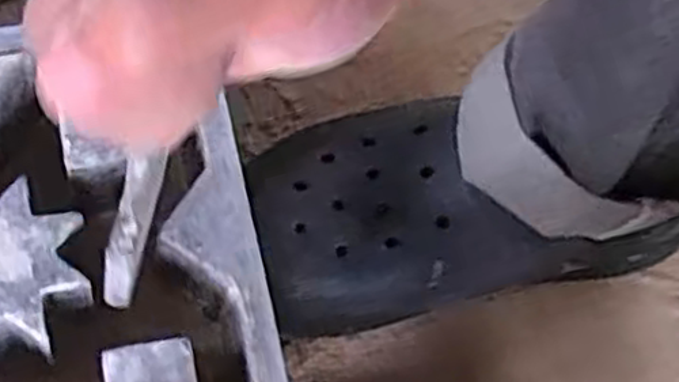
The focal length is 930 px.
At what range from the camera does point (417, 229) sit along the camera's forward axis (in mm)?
491

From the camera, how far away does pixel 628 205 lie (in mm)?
425

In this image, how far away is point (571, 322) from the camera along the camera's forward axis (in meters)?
0.573

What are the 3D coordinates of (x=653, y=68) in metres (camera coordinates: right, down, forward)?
(0.105, -0.042, 0.345)

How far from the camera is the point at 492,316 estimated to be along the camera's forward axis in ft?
1.846

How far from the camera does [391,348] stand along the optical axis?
0.541 meters

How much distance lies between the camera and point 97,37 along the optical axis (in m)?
0.180

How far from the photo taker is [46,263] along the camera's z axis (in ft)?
1.270

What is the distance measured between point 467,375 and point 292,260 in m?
0.135

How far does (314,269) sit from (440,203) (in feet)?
0.241

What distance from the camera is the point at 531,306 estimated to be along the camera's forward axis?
571 mm

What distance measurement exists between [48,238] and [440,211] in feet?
0.669

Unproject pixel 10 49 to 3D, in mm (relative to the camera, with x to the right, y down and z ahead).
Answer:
(-153, -66, 415)

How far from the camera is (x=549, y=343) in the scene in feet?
1.857

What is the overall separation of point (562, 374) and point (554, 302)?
0.136ft

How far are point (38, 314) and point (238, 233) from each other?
0.309ft

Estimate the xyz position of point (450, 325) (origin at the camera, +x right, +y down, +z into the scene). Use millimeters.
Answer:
(61, 77, 552)
